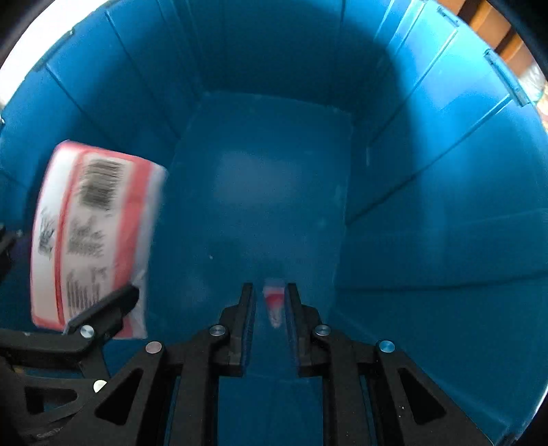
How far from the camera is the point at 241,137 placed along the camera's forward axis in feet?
1.044

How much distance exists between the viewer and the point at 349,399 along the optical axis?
0.045m

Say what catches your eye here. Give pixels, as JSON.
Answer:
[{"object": "small pink-and-white tube", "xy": [275, 302]}]

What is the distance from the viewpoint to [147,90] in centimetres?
19.6

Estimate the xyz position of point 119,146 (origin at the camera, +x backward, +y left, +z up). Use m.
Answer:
(-0.192, 0.183, 0.107)

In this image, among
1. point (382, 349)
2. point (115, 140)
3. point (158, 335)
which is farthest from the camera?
point (158, 335)

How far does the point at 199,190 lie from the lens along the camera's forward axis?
304 millimetres

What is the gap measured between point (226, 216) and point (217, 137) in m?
0.141

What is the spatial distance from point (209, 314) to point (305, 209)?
7.96 inches

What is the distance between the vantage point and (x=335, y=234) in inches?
11.43

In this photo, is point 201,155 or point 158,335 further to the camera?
point 201,155

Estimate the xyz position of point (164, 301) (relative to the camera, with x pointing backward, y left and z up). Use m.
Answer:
(-0.278, 0.159, -0.099)

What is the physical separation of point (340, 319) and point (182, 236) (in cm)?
24.6

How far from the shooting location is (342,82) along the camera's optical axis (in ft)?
0.889

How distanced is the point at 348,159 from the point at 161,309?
14.74 inches

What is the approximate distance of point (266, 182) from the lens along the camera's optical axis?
0.304 metres

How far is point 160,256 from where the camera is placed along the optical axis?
29.0 cm

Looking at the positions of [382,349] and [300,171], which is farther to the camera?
[300,171]
